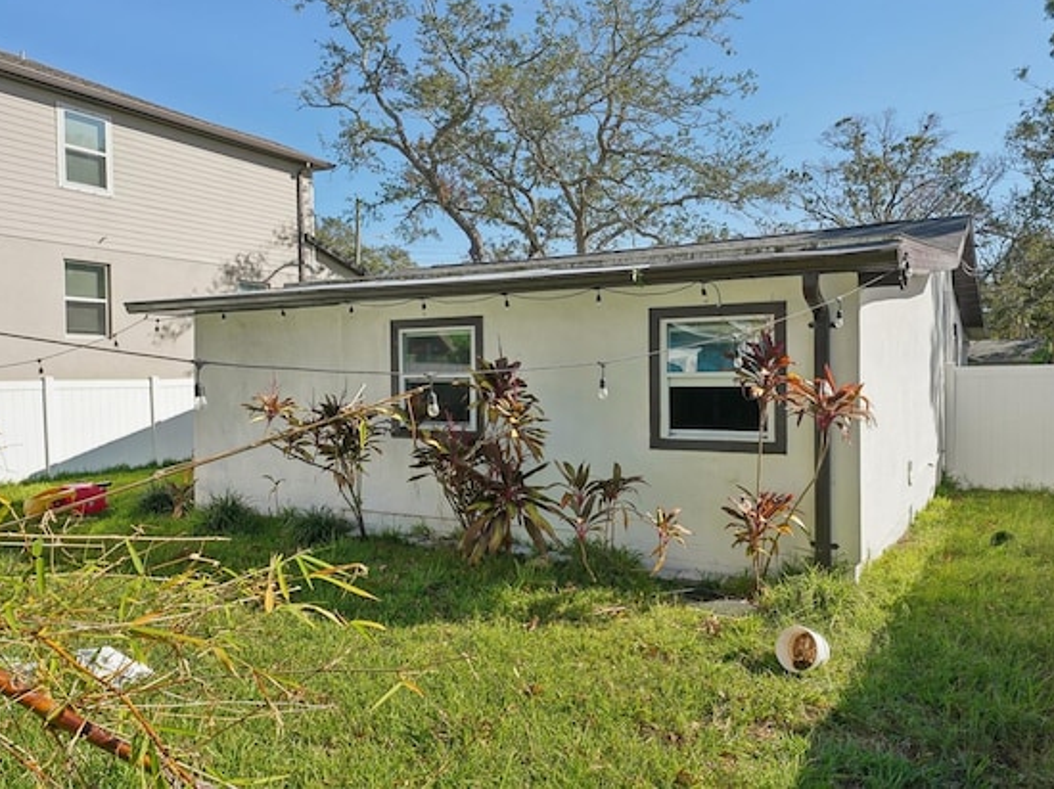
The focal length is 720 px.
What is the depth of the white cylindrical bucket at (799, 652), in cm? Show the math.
Edges: (774, 649), (830, 649)
True size ≈ 31.5 cm
Size in the image = 830 - 774 = 56 px
Depth = focal length × true size / size in the image = 720 × 31.5 / 56 = 405.0 cm
